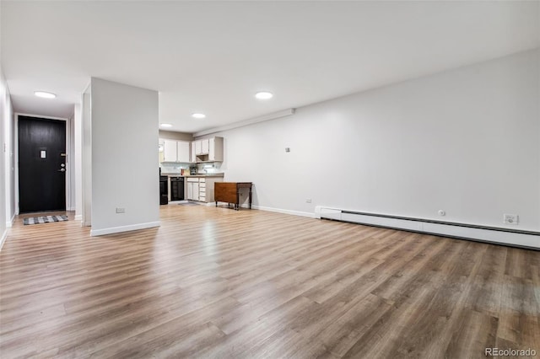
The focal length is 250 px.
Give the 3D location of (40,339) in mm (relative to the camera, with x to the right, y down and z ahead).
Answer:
(-1297, 902, 1397)

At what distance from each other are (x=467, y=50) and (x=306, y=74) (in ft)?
6.71

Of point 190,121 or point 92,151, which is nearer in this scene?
point 92,151

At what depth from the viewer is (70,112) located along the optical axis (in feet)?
19.5

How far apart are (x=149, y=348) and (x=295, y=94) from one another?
4.44m

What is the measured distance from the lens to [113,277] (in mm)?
2256

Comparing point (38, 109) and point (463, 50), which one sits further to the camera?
point (38, 109)

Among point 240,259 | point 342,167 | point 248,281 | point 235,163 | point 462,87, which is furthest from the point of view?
point 235,163

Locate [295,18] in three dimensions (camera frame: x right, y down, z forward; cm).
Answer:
(25, -157, 241)

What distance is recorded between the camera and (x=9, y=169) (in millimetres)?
4512

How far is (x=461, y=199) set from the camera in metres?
3.62

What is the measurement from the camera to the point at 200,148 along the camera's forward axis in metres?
8.38

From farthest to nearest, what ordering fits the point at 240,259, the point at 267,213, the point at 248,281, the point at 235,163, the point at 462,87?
the point at 235,163 > the point at 267,213 > the point at 462,87 > the point at 240,259 > the point at 248,281

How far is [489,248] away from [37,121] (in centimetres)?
940

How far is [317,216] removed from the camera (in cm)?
535

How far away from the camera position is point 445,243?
336 cm

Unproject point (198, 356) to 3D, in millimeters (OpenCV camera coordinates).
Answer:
(-361, 899, 1254)

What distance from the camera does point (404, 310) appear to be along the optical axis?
1.71m

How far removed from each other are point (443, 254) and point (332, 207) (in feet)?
7.66

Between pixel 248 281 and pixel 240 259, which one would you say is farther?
pixel 240 259

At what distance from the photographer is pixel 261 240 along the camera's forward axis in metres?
3.53

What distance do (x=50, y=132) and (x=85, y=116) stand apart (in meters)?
2.77

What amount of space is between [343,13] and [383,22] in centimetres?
47
